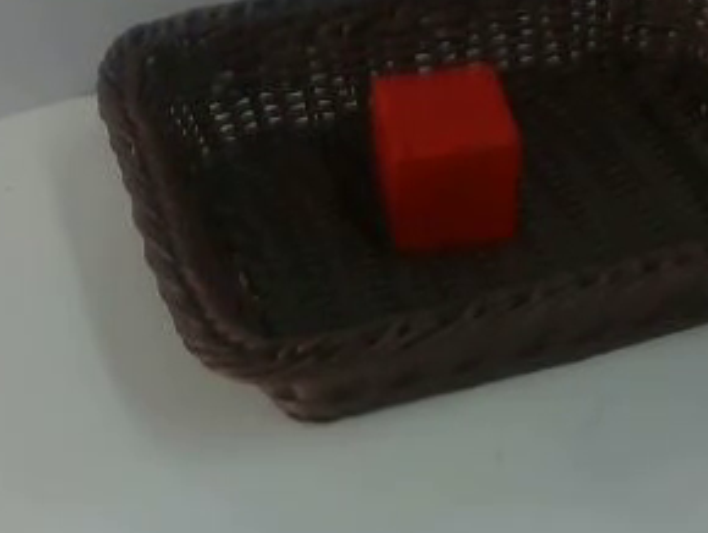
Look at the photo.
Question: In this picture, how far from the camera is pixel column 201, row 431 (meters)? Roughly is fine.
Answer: 0.57

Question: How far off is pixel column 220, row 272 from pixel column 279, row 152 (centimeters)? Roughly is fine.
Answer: 8

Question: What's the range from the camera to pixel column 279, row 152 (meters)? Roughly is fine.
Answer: 0.64

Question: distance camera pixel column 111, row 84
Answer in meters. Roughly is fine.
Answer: 0.59

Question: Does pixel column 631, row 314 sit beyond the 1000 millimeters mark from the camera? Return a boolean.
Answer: false

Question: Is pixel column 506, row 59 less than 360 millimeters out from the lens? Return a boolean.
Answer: false

